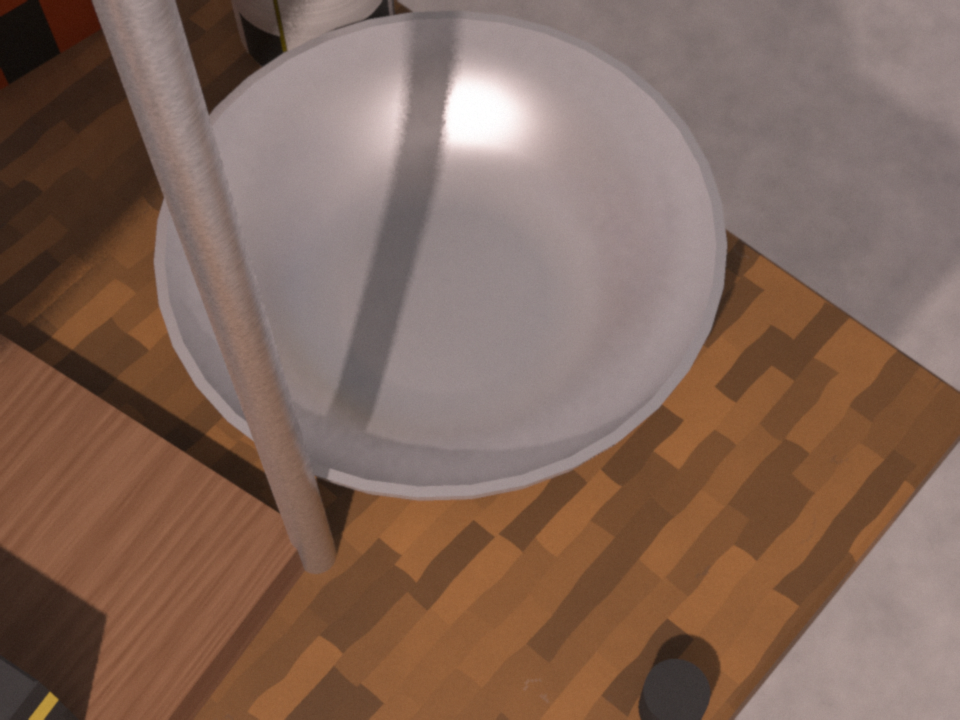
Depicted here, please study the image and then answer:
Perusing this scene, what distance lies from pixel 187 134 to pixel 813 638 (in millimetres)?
1078

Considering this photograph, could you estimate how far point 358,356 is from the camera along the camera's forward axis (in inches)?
17.28

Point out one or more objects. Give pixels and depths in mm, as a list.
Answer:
- cap (674, 692): 377 mm

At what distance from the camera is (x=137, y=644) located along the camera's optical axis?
385 millimetres

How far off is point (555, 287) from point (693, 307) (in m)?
0.051

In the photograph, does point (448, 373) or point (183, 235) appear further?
point (448, 373)

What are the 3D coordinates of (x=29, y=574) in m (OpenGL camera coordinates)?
(-0.121, -0.058, -0.395)

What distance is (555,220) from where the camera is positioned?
1.508 feet

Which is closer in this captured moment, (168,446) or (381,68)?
(168,446)

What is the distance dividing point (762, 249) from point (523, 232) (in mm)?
978

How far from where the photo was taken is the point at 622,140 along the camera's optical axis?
17.71 inches

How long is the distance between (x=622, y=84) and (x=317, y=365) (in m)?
0.125

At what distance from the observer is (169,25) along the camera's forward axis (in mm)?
211

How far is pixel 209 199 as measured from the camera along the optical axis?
24.8 centimetres

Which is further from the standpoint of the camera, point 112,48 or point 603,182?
point 603,182

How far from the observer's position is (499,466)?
0.407 m

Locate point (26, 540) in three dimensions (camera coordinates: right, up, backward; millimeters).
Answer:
(-123, -49, -399)

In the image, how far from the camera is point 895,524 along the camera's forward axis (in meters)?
1.270
